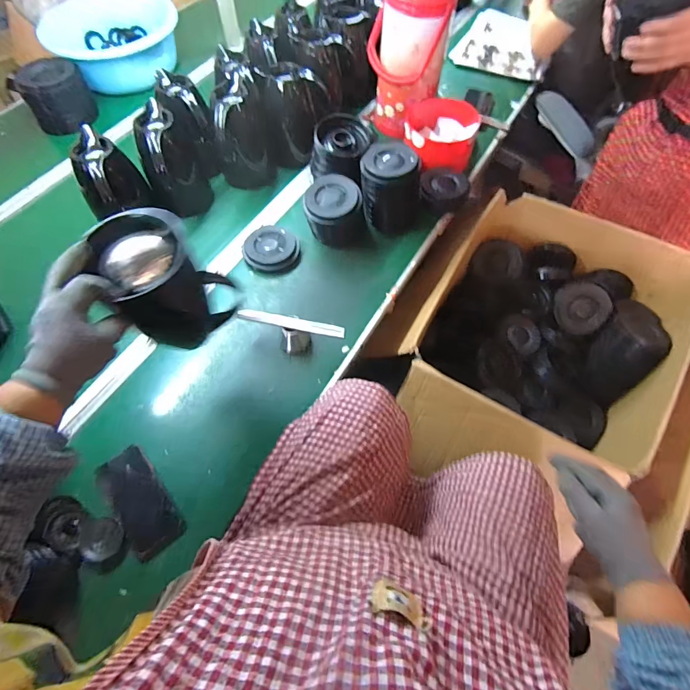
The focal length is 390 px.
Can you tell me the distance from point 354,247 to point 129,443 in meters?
0.599

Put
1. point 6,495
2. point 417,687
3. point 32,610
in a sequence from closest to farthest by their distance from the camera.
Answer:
point 417,687 < point 6,495 < point 32,610

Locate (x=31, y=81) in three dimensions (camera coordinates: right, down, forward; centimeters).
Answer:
(-82.4, -69.3, 103.6)

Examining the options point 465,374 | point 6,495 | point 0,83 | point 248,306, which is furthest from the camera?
point 0,83

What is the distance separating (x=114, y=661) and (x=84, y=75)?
137.2cm

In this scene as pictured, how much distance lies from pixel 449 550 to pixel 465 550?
0.021 m

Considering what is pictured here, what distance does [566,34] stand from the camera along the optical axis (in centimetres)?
114.2

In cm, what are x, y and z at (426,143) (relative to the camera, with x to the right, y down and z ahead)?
(19.5, -48.5, 94.9)

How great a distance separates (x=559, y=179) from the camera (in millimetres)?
1308

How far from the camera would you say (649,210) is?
883 mm

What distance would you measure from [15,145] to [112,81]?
1.041 feet

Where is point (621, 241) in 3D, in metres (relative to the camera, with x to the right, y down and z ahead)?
(0.736, -0.276, 1.049)

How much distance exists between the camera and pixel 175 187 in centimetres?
83.0

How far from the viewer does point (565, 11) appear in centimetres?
111.4

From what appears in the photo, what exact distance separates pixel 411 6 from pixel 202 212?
0.622 metres

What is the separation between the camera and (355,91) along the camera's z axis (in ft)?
3.518

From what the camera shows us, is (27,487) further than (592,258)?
No

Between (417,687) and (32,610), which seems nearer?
(417,687)

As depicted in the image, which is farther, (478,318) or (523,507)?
(478,318)

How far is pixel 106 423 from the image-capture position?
0.674 m

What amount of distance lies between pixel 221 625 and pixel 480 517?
388 millimetres

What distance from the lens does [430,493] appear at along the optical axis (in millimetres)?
650

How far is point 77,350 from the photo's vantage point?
0.399 meters
